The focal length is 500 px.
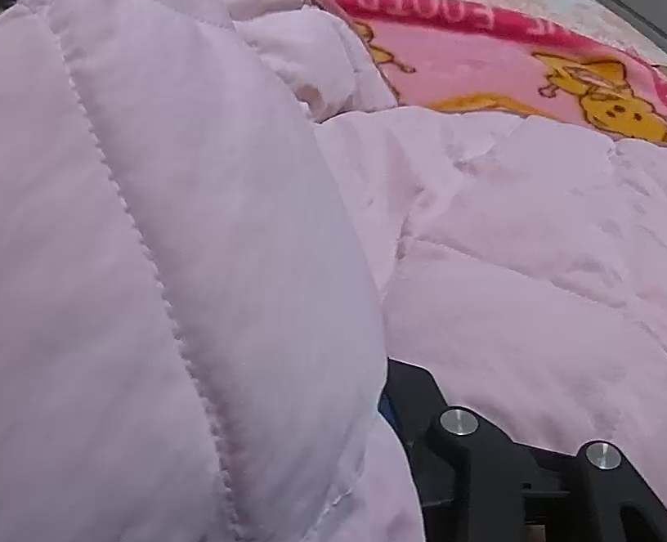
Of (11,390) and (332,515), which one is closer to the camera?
(11,390)

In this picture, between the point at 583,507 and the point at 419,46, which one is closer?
the point at 583,507

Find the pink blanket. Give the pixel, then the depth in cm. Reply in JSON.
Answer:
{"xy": [522, 63], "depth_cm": 57.7}

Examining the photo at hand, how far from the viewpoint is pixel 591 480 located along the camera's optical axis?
0.238 feet

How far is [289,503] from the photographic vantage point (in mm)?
60

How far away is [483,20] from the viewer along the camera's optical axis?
598mm

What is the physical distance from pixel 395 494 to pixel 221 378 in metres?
0.03

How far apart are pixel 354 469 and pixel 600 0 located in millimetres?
2449

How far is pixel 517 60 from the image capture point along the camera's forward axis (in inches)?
22.90

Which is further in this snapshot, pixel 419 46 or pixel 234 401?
pixel 419 46

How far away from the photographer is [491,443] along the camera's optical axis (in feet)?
0.26

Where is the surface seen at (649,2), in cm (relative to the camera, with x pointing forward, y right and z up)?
(152.3, 133.4, 99.1)

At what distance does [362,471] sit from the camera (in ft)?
0.23

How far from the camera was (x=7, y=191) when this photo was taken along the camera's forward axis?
0.162 ft

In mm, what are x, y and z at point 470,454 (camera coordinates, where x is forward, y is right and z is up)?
(76, 23, -30)

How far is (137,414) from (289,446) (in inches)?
0.78

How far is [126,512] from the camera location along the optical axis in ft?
0.16

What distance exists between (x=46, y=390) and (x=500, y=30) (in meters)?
0.70

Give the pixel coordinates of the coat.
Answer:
(579, 275)
